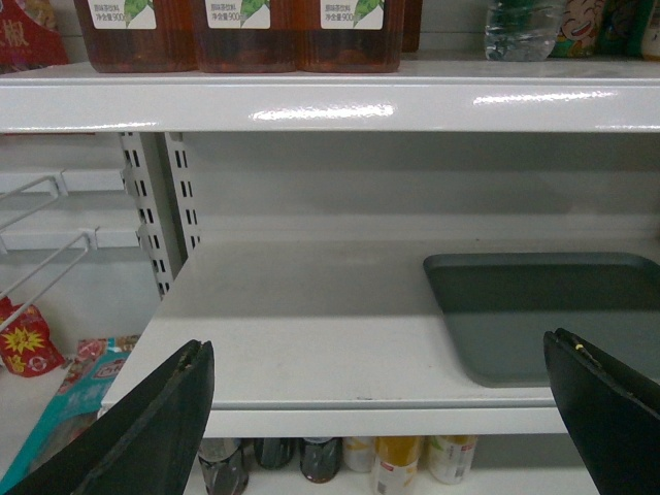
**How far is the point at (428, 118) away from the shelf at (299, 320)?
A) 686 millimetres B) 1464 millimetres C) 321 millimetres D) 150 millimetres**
C

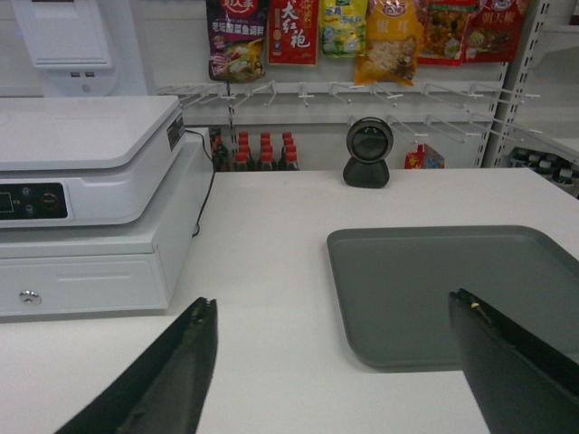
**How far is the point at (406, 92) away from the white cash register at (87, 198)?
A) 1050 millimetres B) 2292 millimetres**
A

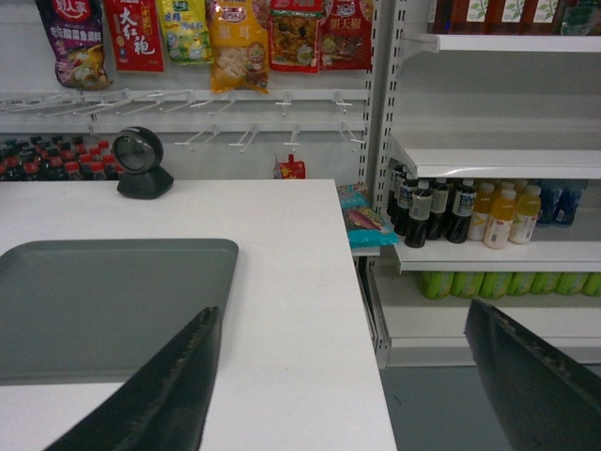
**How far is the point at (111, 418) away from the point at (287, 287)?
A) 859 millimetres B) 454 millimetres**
B

